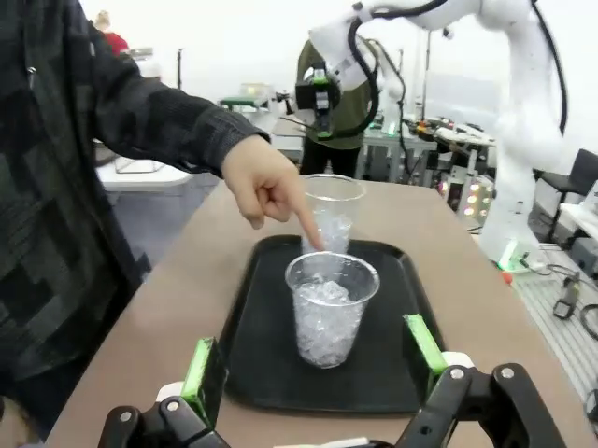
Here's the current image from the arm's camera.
In this picture, how far from the camera is point (251, 48) (cm)? Number only. Answer: 323.3
Give me the depth of point (332, 256). Answer in cm. Number only. Answer: 36.8
Say whether point (35, 382) sits closer to the lens than point (268, 100) does. Return a boolean. Answer: true
